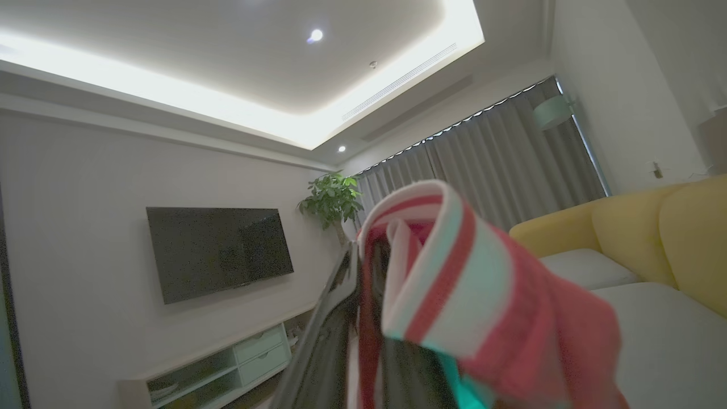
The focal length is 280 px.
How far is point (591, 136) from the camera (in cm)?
252.2
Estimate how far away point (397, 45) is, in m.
2.48
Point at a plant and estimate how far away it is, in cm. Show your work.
Pixel: (331, 203)
Edge pixels: (308, 212), (354, 189)
Size in pixels = sqrt((354 - 308)**2 + (212 - 189)**2) = 51 px
Physical size ~ 65.3 cm
Depth = focal length * physical size / size in pixels = 280 * 65.3 / 51 = 358.5 cm
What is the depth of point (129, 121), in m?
2.16
